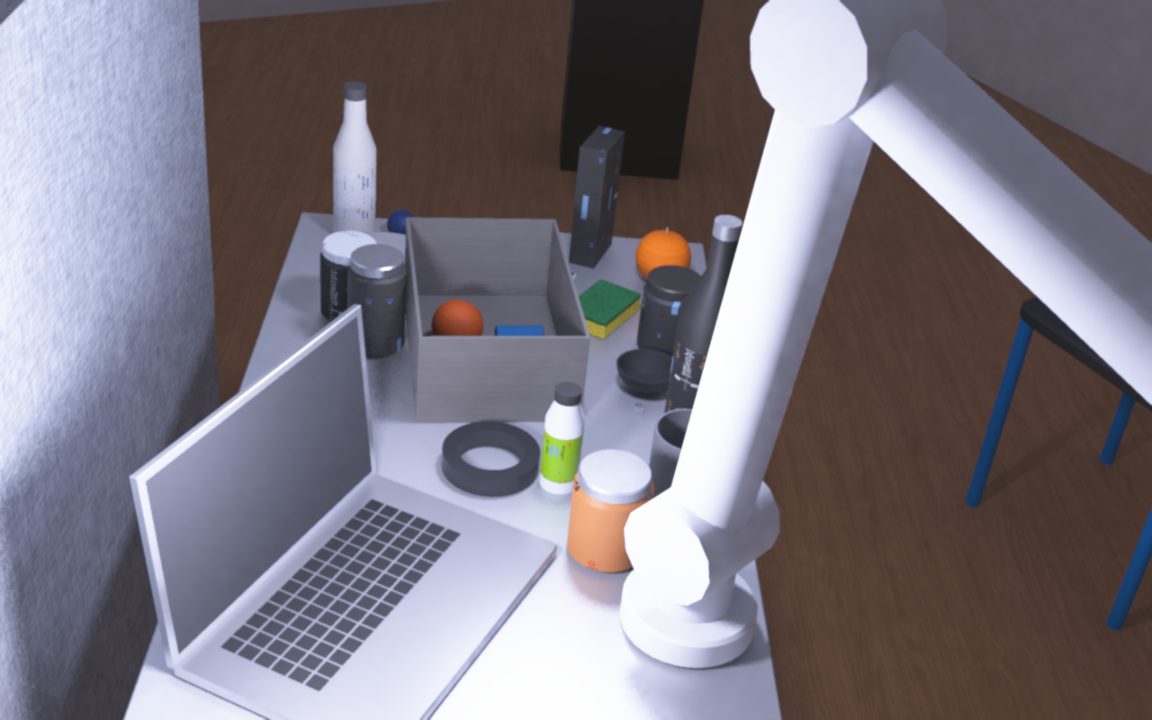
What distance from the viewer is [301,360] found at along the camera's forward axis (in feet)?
4.59

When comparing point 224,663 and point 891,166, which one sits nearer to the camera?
point 224,663

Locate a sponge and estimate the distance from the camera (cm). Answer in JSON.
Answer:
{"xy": [607, 307], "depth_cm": 191.1}

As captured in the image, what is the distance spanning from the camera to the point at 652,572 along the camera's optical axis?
136.6 centimetres

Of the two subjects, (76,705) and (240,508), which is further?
(76,705)

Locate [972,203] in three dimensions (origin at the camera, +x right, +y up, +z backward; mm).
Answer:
(281, 111, -1008)

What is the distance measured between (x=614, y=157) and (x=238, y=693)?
3.240ft

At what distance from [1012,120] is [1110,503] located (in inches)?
81.89

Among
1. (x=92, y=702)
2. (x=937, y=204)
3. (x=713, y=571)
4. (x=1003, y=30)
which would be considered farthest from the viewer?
(x=1003, y=30)

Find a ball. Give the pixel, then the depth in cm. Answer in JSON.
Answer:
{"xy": [457, 319], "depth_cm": 178.6}

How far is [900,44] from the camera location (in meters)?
1.03

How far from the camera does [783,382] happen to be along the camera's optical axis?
1.23 meters

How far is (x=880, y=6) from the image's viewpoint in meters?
1.02

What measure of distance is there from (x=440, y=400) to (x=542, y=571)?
0.29 meters

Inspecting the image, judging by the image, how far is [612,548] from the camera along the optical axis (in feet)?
4.83

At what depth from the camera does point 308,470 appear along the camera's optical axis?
1.45m

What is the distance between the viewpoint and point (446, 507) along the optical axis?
1546 millimetres

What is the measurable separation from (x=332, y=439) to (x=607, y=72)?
2.52 meters

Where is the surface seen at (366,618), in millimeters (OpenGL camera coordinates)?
(-205, -253, -1389)
